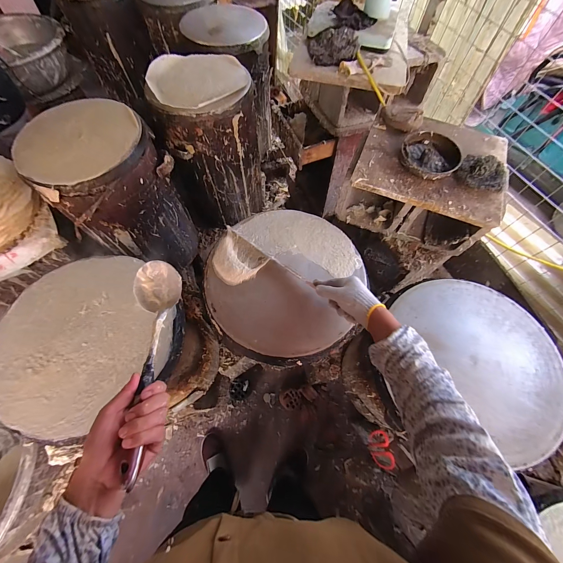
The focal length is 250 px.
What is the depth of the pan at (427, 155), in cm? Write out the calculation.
Opposite edges: (399, 155), (462, 155)
Physical size: about 15.5 cm
Size in pixels = 462 - 399 = 63 px
Depth = focal length * physical size / size in pixels = 250 * 15.5 / 63 = 61.5 cm
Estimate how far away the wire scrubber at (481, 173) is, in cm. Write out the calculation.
Opposite edges: (454, 174), (508, 174)
Physical size: about 12.6 cm
Size in pixels = 508 - 454 = 54 px
Depth = focal length * physical size / size in pixels = 250 * 12.6 / 54 = 58.3 cm
